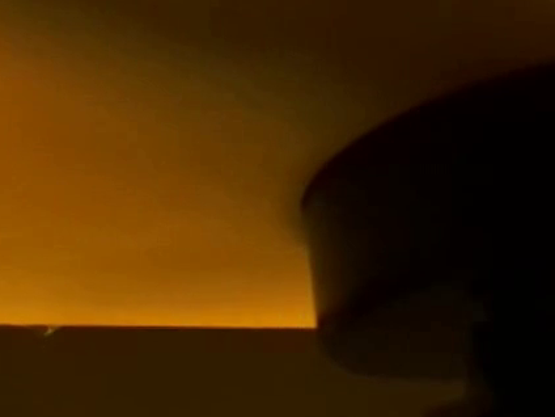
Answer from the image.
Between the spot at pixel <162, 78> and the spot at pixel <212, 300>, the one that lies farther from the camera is the spot at pixel <212, 300>.
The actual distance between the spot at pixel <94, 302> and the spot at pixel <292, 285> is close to 57 mm.
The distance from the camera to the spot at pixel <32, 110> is 161 mm.
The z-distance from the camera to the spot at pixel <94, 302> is 277 mm.
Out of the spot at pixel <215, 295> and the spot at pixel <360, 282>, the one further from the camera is the spot at pixel <215, 295>.
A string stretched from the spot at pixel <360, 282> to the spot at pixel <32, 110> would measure 64 mm.
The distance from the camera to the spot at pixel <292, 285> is 270 mm.
